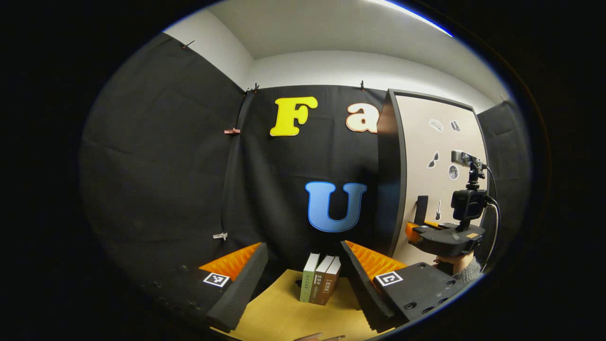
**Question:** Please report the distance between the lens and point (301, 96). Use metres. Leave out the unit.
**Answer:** 0.916

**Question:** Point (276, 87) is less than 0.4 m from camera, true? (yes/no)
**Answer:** no

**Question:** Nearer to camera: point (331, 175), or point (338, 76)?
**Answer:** point (331, 175)

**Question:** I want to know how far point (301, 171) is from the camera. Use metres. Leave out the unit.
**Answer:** 0.840

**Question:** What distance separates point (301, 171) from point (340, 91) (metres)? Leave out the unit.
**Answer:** 0.702

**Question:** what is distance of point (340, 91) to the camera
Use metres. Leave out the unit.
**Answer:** 0.895

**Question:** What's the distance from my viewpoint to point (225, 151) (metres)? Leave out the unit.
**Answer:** 0.799

